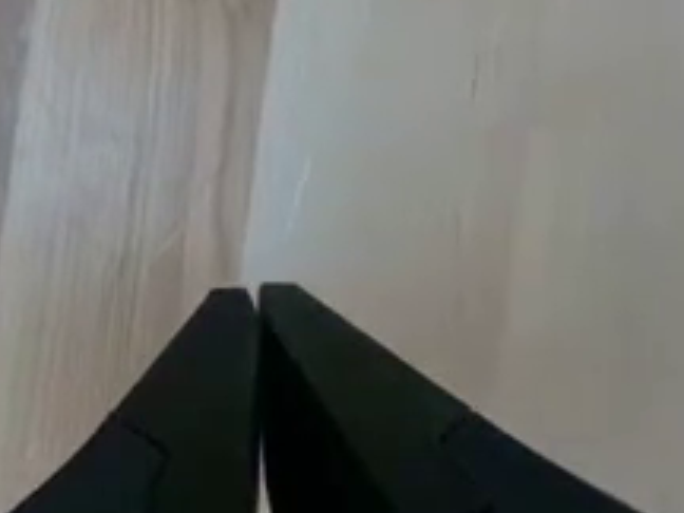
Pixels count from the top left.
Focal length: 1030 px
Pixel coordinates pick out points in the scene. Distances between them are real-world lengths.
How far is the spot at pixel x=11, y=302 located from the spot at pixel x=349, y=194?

Somewhere around 6.2 cm.

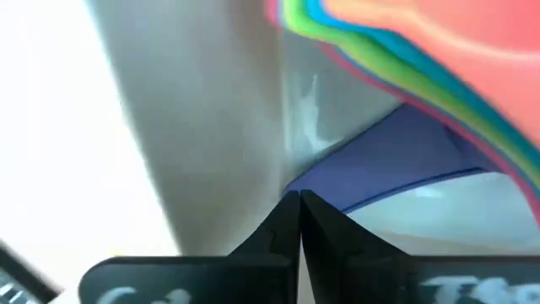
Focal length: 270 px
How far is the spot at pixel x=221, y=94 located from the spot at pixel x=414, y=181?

Somewhere around 10.1 cm.

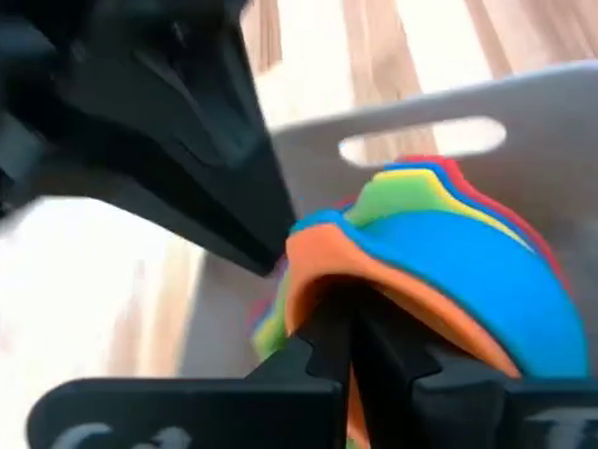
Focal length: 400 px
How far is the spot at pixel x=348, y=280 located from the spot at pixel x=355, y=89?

Somewhere around 19.0 cm.

